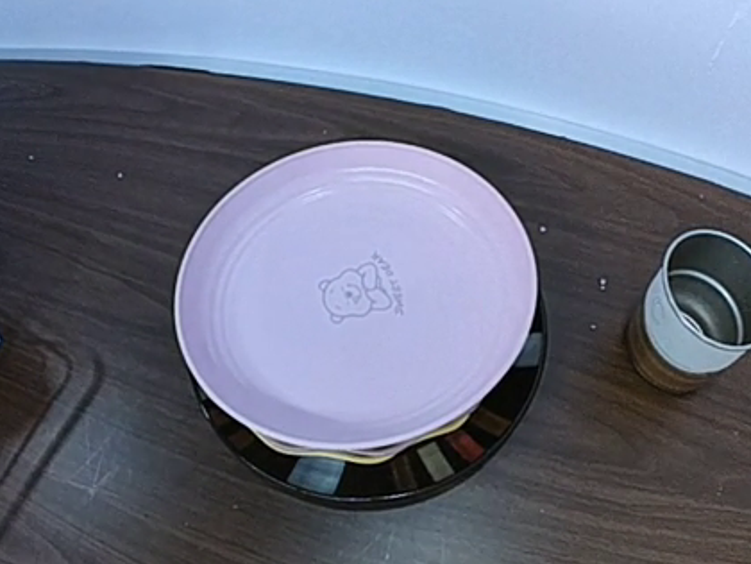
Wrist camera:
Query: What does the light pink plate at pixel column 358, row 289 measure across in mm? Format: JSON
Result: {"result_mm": 197}
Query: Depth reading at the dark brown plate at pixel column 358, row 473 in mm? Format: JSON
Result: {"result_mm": 328}
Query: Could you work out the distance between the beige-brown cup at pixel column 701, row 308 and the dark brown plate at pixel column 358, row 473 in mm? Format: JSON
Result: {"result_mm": 250}
